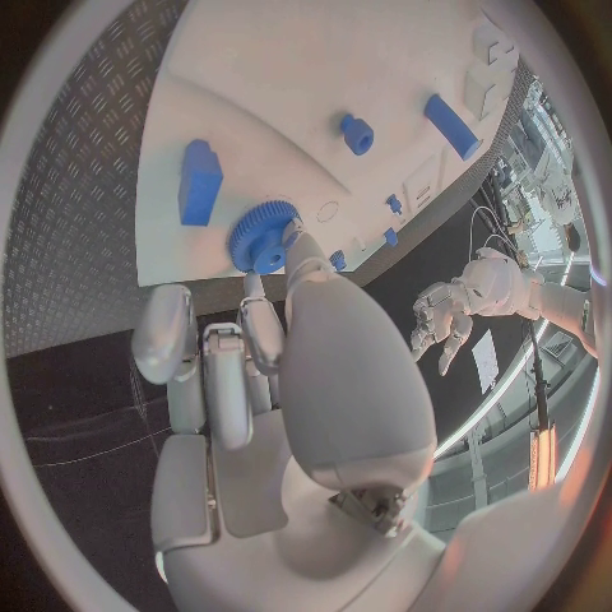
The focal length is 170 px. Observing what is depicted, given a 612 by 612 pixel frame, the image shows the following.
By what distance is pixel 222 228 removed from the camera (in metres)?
0.106

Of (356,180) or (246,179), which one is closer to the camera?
(246,179)

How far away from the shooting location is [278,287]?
0.822ft

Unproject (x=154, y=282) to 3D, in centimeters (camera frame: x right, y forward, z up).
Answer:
(-11.2, 10.4, 1.4)

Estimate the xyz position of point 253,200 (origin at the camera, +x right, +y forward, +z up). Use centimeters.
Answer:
(-3.1, 10.1, 5.4)

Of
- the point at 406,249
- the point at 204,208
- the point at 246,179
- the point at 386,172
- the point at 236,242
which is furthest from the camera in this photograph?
the point at 406,249

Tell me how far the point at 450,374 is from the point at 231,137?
4.250 feet

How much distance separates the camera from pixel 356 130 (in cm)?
6.3

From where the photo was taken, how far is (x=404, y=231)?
34.9 cm

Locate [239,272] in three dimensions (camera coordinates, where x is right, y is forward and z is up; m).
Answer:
(-0.061, 0.162, 0.026)

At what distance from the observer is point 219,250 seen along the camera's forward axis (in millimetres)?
123

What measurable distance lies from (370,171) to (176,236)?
0.148 metres

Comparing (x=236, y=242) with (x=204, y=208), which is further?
(x=236, y=242)

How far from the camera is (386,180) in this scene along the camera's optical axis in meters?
0.151

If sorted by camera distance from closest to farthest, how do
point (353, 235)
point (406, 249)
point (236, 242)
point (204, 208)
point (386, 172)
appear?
point (204, 208) → point (236, 242) → point (386, 172) → point (353, 235) → point (406, 249)

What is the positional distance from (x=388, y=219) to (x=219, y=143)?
26.2 centimetres

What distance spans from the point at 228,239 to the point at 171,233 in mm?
43

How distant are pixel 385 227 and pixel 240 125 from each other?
275mm

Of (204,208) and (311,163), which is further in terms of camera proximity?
(311,163)

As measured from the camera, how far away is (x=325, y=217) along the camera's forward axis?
161 millimetres

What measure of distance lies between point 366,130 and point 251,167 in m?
0.061

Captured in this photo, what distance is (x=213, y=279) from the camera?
5.94 inches

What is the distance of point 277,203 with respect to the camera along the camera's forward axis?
11.0cm
